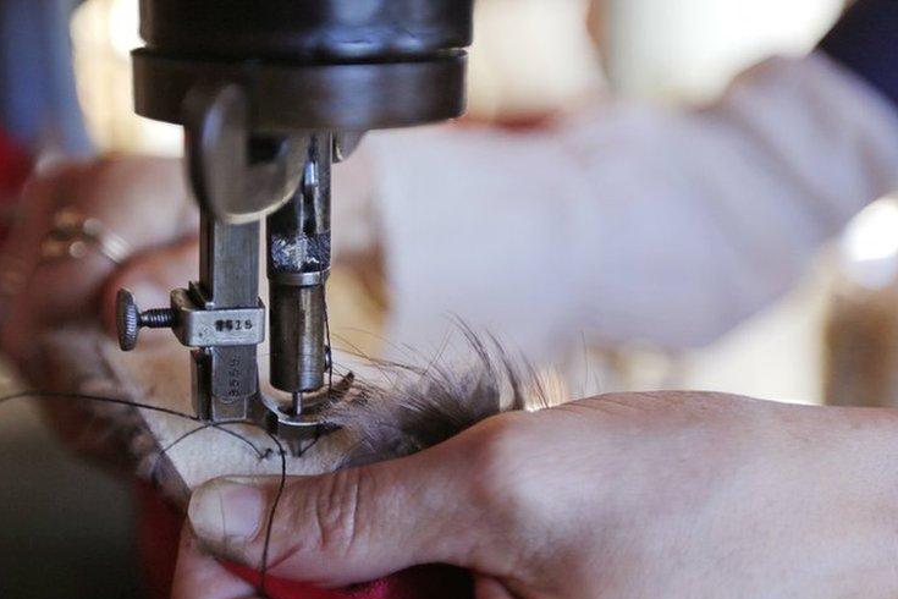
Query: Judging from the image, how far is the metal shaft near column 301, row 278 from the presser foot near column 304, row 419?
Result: 3.4cm
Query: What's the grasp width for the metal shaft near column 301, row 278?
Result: 1.1cm
